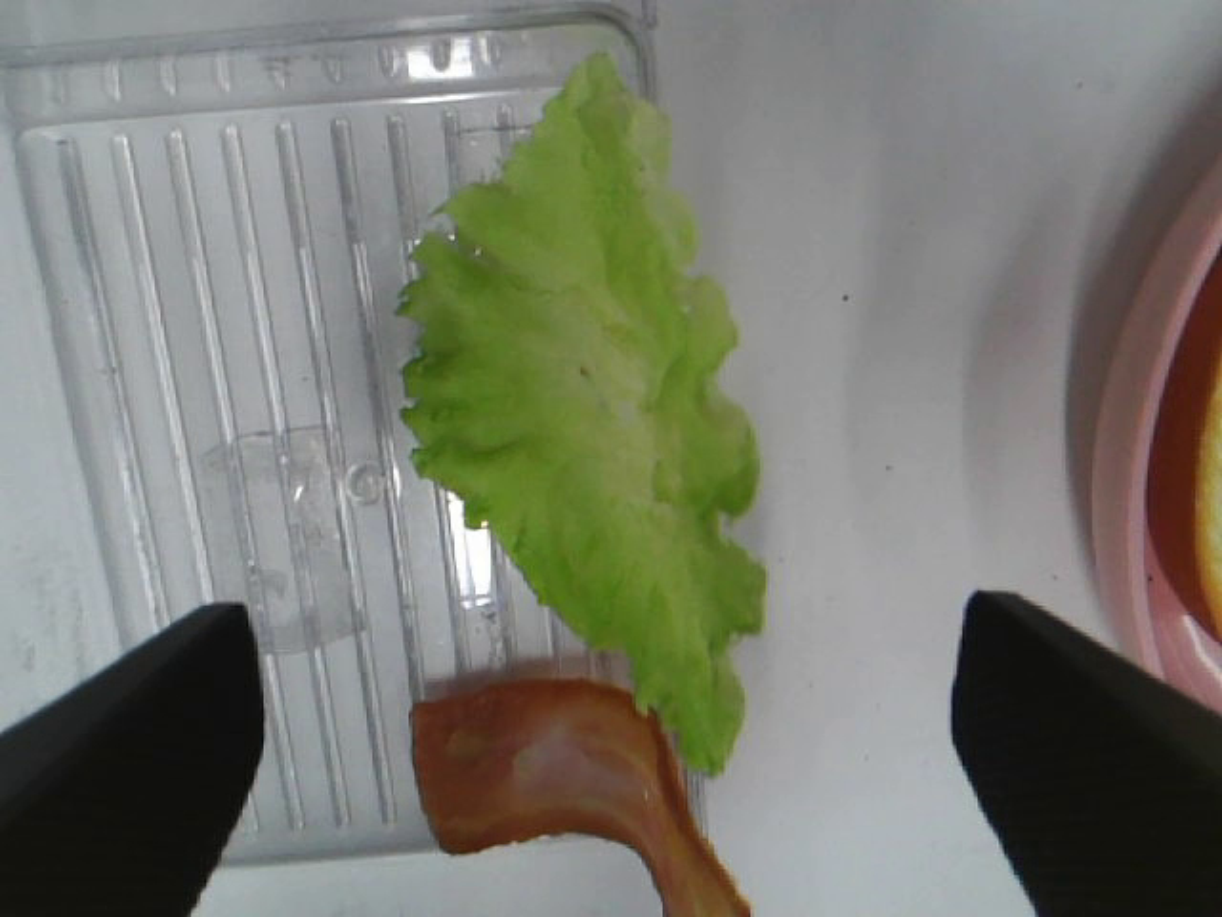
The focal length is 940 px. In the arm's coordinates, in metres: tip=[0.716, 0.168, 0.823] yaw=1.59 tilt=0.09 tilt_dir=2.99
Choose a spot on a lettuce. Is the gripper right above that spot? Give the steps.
Lettuce: at (569, 411)
Spot straight below the gripper: (596, 493)
Offset right in the image ≈ -0.006 m
Offset up in the image ≈ 0.014 m
Image right, in the arm's axes = (cos(yaw), sin(yaw)) = (cos(1.59), sin(1.59)) = (-0.019, 1.000)
Image up, in the arm's axes = (-sin(yaw), cos(yaw)) = (-1.000, -0.019)
Move = offset right × image right + offset up × image up = -0.006 × (-0.019, 1.000) + 0.014 × (-1.000, -0.019) = (-0.014, -0.006) m
Target = tip + move = (0.716, 0.168) + (-0.014, -0.006) = (0.702, 0.162) m
Length of the move = √((-0.014)² + (-0.006)²) = 0.015 m
Lined up (within 0.02 m)? 0.015 < 0.02, so yes
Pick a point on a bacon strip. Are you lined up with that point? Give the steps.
Bacon strip: at (545, 755)
Spot straight below the gripper: (596, 493)
Offset right in the image ≈ -0.010 m
Offset up in the image ≈ -0.072 m
Image right, in the arm's axes = (cos(yaw), sin(yaw)) = (cos(1.59), sin(1.59)) = (-0.019, 1.000)
Image up, in the arm's axes = (-sin(yaw), cos(yaw)) = (-1.000, -0.019)
Move = offset right × image right + offset up × image up = -0.010 × (-0.019, 1.000) + (-0.072) × (-1.000, -0.019) = (0.072, -0.009) m
Target = tip + move = (0.716, 0.168) + (0.072, -0.009) = (0.788, 0.159) m
Length of the move = √(0.072² + (-0.009)²) = 0.073 m
Lined up (within 0.02 m)? 0.073 ≥ 0.02, so no
